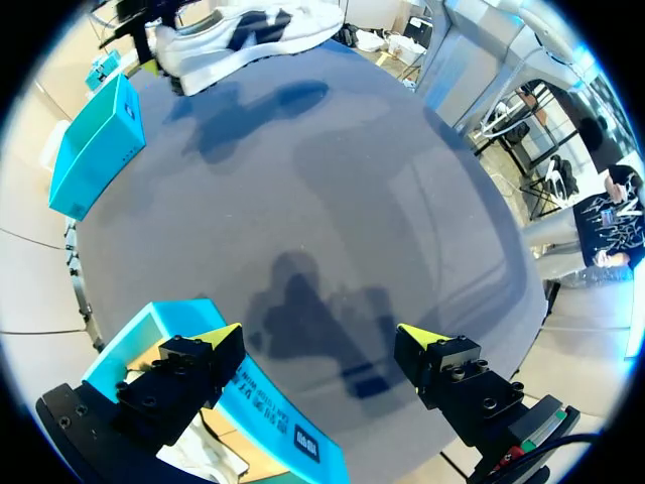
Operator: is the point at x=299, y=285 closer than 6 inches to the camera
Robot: no
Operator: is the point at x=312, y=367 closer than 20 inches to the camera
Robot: yes
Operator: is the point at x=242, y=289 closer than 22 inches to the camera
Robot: yes
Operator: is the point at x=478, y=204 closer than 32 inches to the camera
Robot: yes
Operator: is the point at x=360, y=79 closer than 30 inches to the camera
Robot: yes
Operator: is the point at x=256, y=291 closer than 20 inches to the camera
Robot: yes
